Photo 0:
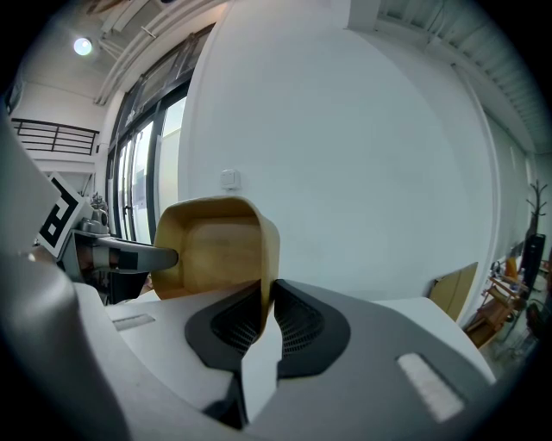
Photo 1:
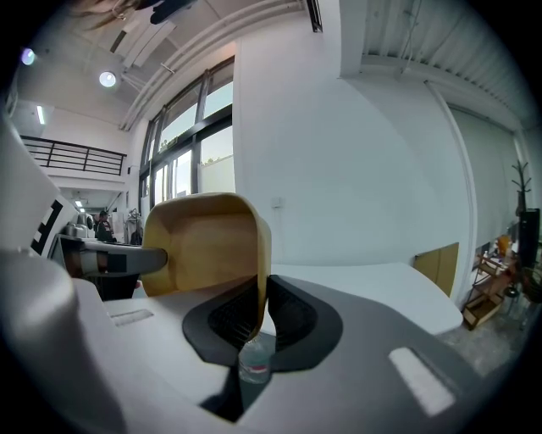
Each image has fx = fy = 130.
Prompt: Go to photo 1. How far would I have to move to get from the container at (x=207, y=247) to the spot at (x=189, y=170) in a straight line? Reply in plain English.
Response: The estimated distance from the spot at (x=189, y=170) to the container at (x=207, y=247) is 2195 millimeters.

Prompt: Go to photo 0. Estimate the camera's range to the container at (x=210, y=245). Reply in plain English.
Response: Seen from the camera, the container at (x=210, y=245) lies at a depth of 147 millimeters.

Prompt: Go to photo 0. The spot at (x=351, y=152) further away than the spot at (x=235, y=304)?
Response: Yes.

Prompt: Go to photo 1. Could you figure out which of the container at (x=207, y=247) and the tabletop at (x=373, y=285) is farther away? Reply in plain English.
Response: Between the container at (x=207, y=247) and the tabletop at (x=373, y=285), the object deeper in the scene is the tabletop.

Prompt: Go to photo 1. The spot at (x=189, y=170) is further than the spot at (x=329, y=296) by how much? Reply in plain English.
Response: Seen from the camera, the spot at (x=189, y=170) lies further off than the spot at (x=329, y=296) by about 1742 millimeters.

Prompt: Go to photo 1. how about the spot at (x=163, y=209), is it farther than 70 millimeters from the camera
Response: Yes.

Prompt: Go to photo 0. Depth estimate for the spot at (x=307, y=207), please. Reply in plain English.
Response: The distance from the camera to the spot at (x=307, y=207) is 511 millimeters.

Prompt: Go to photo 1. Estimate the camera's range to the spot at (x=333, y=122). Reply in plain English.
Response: The spot at (x=333, y=122) has a depth from the camera of 819 millimeters.

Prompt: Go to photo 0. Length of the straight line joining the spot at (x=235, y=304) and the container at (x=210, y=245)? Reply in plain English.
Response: A string stretched from the spot at (x=235, y=304) to the container at (x=210, y=245) would measure 98 millimeters.

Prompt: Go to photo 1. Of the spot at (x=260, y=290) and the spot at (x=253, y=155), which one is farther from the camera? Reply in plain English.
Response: Between the spot at (x=253, y=155) and the spot at (x=260, y=290), the object deeper in the scene is the spot at (x=253, y=155).

